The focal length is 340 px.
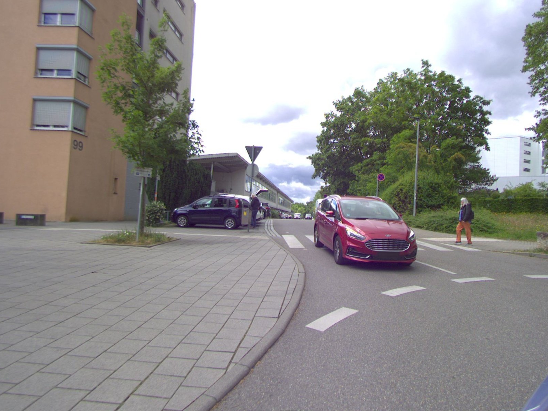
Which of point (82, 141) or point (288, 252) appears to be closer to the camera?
point (288, 252)

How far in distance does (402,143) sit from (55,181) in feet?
70.2

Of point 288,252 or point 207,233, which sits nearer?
point 288,252

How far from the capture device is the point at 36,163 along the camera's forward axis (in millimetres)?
18666

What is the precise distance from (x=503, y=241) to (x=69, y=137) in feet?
68.9

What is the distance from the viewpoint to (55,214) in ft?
60.5

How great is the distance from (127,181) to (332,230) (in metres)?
19.5

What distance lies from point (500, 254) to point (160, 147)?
10832 mm

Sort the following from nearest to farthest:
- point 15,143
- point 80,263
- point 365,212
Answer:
point 80,263, point 365,212, point 15,143

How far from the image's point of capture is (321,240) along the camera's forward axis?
1063 centimetres

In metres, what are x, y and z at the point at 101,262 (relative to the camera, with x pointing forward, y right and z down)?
(7.10, -3.49, 1.11)

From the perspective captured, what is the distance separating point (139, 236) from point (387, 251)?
6938 mm

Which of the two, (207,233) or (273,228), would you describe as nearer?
(207,233)

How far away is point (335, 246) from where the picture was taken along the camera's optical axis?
27.7 feet

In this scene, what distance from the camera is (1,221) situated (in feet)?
52.9

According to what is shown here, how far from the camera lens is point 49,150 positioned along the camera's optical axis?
18608 mm

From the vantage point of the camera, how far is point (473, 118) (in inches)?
1293

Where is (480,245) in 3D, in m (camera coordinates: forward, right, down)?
(11.56, 7.23, 1.33)

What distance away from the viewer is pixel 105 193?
71.1 ft

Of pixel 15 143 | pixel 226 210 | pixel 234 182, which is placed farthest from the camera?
pixel 234 182

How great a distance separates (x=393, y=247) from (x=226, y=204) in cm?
1027

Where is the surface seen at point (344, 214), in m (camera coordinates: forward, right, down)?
(8.24, 1.73, 0.22)

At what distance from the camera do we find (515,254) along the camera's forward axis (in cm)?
963
